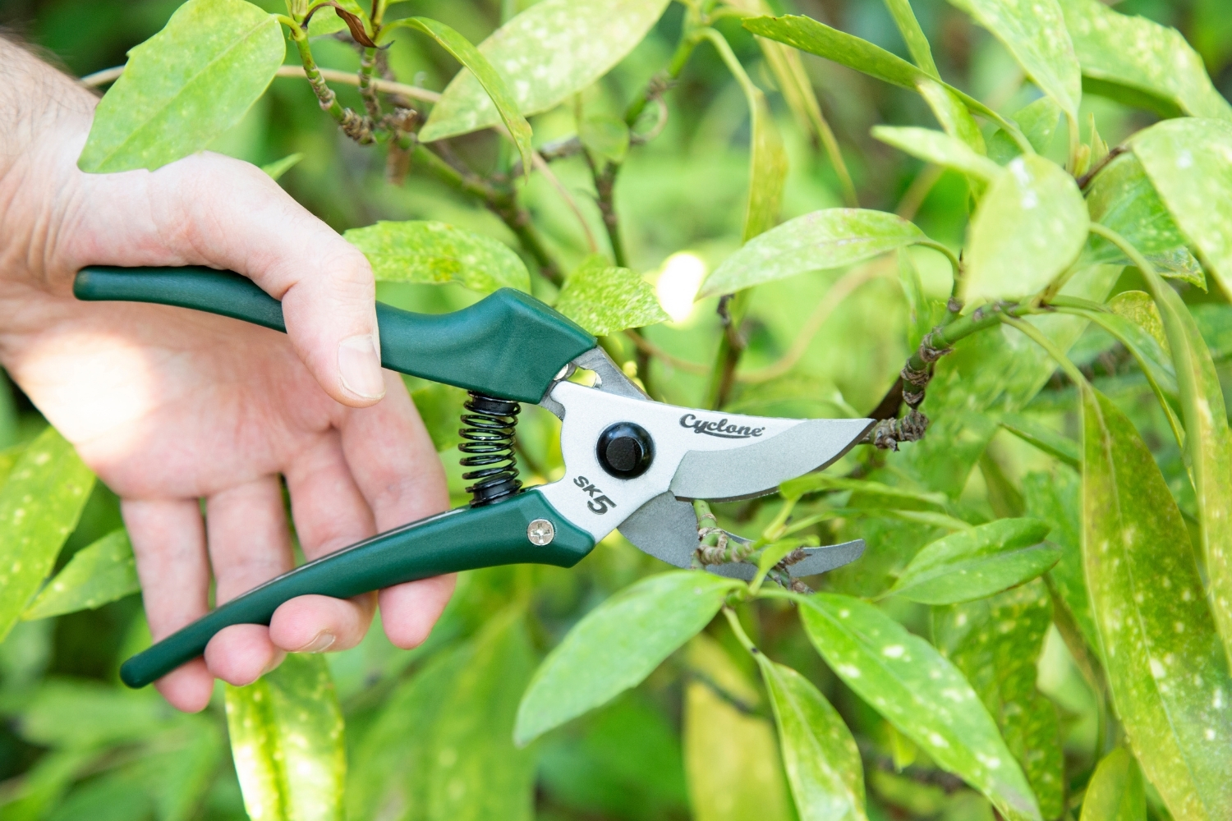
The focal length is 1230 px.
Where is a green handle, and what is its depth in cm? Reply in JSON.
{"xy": [409, 340], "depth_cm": 31.1}
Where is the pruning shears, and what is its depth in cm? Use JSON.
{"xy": [512, 520], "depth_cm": 32.1}
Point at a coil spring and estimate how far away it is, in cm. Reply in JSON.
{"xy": [489, 448], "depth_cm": 32.9}
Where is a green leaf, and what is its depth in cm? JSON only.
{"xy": [852, 54], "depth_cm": 28.1}
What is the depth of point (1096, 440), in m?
0.272
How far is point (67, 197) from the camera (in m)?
0.339
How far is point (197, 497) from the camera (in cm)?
39.3
